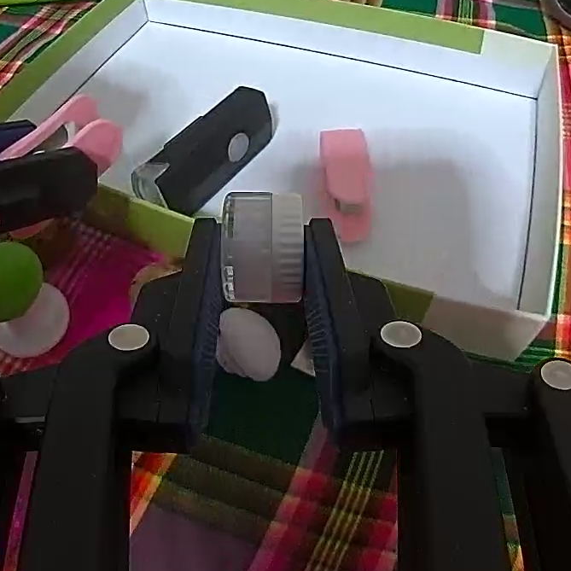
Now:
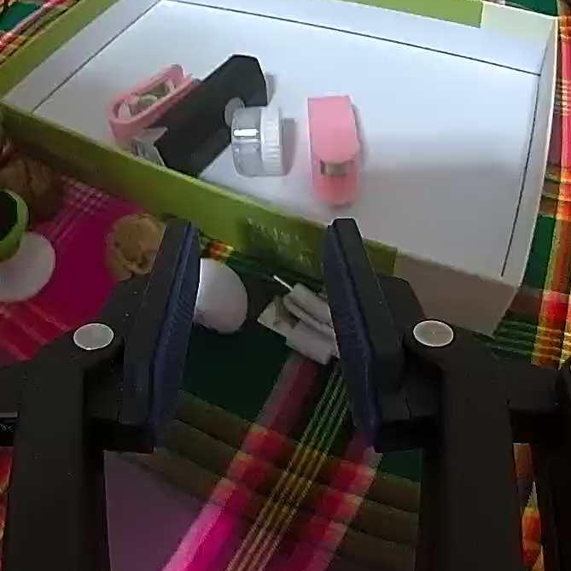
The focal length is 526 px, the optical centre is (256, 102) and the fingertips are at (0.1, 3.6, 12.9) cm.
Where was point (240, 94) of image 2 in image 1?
[244, 128]
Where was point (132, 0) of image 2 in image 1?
[119, 23]
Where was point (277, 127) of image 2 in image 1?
[289, 165]
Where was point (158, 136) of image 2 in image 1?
[159, 172]
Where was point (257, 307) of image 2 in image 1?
[290, 352]
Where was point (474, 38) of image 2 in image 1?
[473, 64]
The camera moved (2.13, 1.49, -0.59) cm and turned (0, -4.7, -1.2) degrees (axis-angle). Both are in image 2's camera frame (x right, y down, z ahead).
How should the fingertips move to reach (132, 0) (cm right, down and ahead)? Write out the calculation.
In image 1: (119, 23)
Lens distortion: small
Corrected for the turn = (119, 23) rotated by (0, 4.7, 1.2) degrees = (166, 22)
Shift in x = 166 - 132 = 34 px
Pixels from centre = 166 - 256 = -90 px
Depth = (focal length × move right - pixels from centre × move ahead) / shift = (526 × 2.13 - (-90) × (-0.59)) / 34 = (1120.38 - 53.1) / 34 = 1067.28 / 34 = 31.4 cm
Right of the camera ≈ -7.7 cm
Down from the camera ≈ -6.3 cm
Offset = (right, down, depth) - fingertips = (-7.7, -6.3, 31.4) - (0.1, 3.6, 12.9) = (-7.8, -9.9, 18.5) cm
If I closed now, would that point be between the fingertips? no
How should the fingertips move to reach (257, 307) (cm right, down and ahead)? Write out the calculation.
In image 1: (290, 352)
Lens distortion: significant, but it mostly cancels in the depth
Corrected for the turn = (290, 352) rotated by (0, 4.7, 1.2) degrees = (328, 355)
Shift in x = 328 - 257 = 71 px
Pixels from centre = 328 - 256 = 72 px
Depth = (focal length × move right - pixels from centre × move ahead) / shift = (526 × 2.13 - 72 × (-0.59)) / 71 = (1120.38 - (-42.48)) / 71 = 1162.86 / 71 = 16.4 cm
Right of the camera ≈ 0.0 cm
Down from the camera ≈ 6.7 cm
Offset = (right, down, depth) - fingertips = (0.0, 6.7, 16.4) - (0.1, 3.6, 12.9) = (-0.1, 3.1, 3.5) cm
If I closed now, would that point be between the fingertips? no
